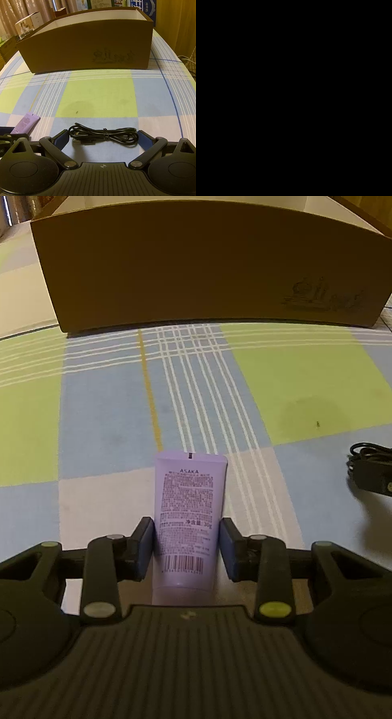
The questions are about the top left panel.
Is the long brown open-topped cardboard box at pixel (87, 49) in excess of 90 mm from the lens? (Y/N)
Y.
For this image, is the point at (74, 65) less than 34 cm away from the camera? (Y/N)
Y.
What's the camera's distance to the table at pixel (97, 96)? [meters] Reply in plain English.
From the lens, the table at pixel (97, 96) is about 0.203 m away.
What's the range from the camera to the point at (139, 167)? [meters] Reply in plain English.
Seen from the camera, the point at (139, 167) lies at a depth of 0.048 m.
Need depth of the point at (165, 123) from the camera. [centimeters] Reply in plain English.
The point at (165, 123) sits 14.8 cm from the camera.
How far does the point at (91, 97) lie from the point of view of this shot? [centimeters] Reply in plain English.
The point at (91, 97) has a depth from the camera of 20.5 cm.
